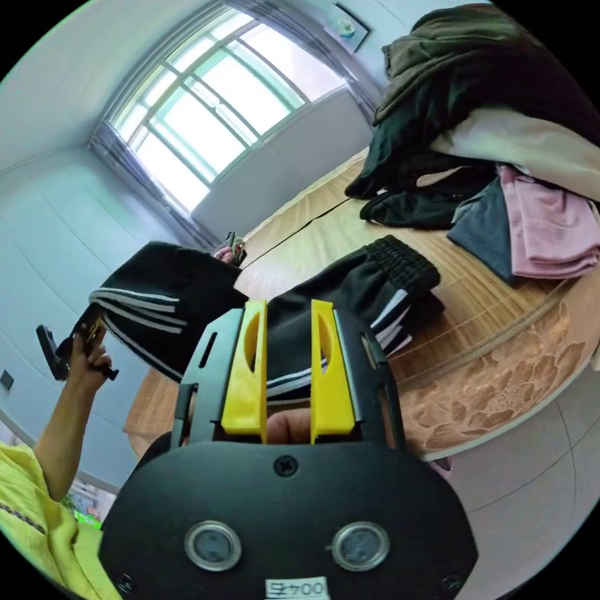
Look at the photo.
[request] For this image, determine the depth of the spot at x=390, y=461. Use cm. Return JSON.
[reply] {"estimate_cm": 4.3}
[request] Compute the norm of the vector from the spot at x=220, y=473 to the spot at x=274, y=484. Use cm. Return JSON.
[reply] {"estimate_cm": 1.5}
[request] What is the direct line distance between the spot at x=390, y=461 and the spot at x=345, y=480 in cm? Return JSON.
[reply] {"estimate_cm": 1.4}
